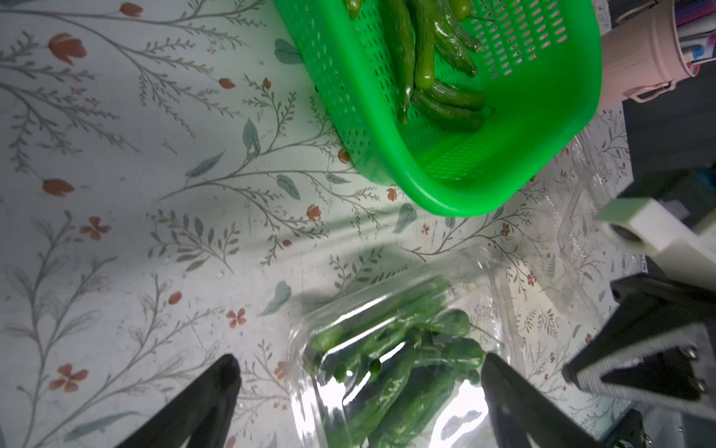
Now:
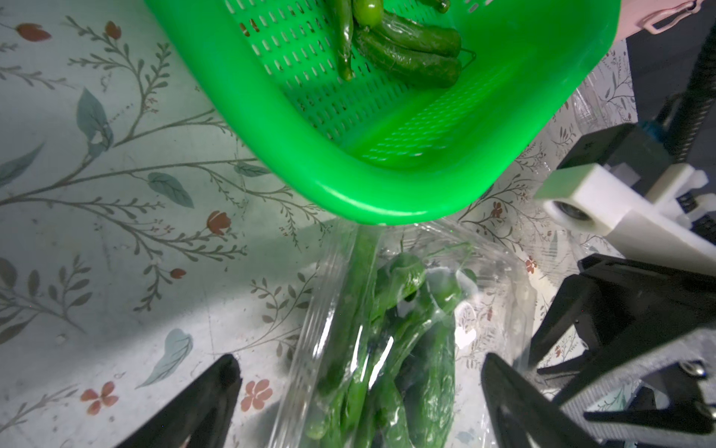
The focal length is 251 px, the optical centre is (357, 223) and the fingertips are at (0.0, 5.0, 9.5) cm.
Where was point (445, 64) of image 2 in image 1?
[472, 116]
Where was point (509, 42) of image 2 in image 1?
[521, 104]
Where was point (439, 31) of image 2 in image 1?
[469, 93]
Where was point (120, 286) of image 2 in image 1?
[254, 246]
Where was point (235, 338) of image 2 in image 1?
[316, 294]
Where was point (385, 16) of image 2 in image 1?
[434, 82]
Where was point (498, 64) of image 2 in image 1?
[512, 120]
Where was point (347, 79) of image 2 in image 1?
[404, 122]
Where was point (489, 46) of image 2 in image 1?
[505, 105]
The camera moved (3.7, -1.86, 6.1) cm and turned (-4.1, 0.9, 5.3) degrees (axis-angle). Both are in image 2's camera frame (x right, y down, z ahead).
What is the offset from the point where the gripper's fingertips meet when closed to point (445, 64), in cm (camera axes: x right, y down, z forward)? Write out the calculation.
Same point in image 1: (472, 116)
Lens distortion: small
Without the rotation = (472, 116) rotated by (4.1, -0.9, -5.3) degrees = (460, 84)
Disparity in y = 84 - 64 = 20 px
Pixels from centre = 84 - 223 = -139 px
Depth = (focal length * move down - pixels from centre * move ahead) / disparity = (251 * (-1.86) - (-139) * 6.1) / 20 = (-466.86 - (-847.9)) / 20 = 381.04 / 20 = 19.1 cm
Right of the camera ≈ 6.7 cm
Down from the camera ≈ -11.3 cm
Offset = (right, down, depth) - fingertips = (6.7, -11.3, 19.1) - (0.0, 5.0, 9.5) = (6.7, -16.3, 9.6) cm
If I closed now, would that point be between the fingertips? no
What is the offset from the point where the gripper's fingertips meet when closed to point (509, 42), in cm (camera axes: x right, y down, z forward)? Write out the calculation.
Same point in image 1: (521, 104)
Lens distortion: small
Without the rotation = (521, 104) rotated by (4.1, -0.9, -5.3) degrees = (509, 67)
Disparity in y = 67 - 42 = 25 px
Pixels from centre = 67 - 223 = -156 px
Depth = (focal length * move down - pixels from centre * move ahead) / disparity = (251 * (-1.86) - (-156) * 6.1) / 25 = (-466.86 - (-951.6)) / 25 = 484.74 / 25 = 19.4 cm
Right of the camera ≈ 11.8 cm
Down from the camera ≈ -13.2 cm
Offset = (right, down, depth) - fingertips = (11.8, -13.2, 19.4) - (0.0, 5.0, 9.5) = (11.8, -18.2, 9.9) cm
If I closed now, would that point be between the fingertips? no
